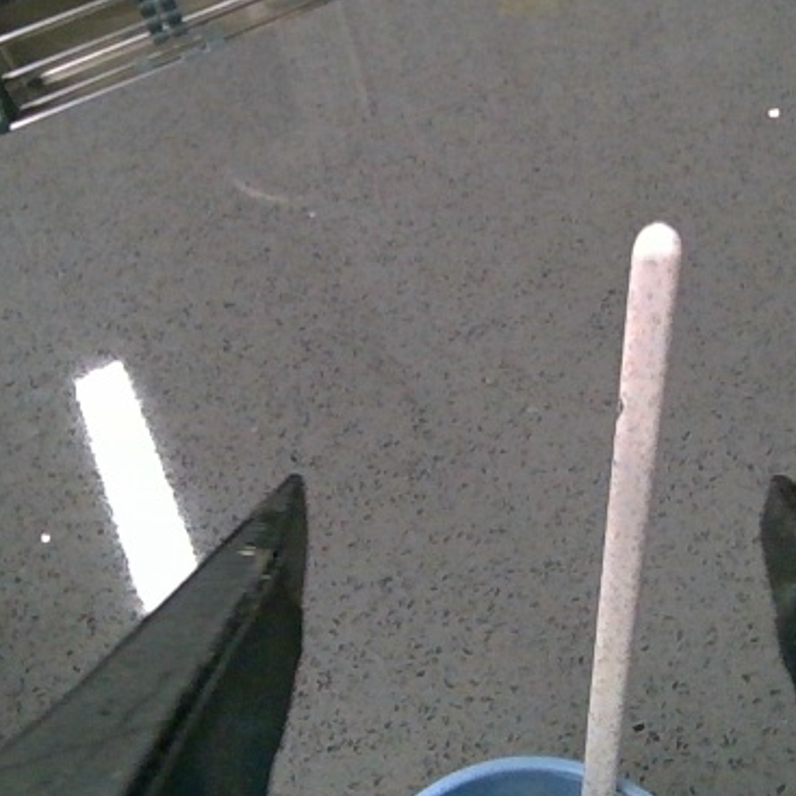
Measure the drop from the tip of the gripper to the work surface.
Approx. 20.7 cm.

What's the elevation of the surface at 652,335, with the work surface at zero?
Approx. 21.0 cm.

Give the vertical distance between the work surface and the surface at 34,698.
Approx. 0.0 cm.

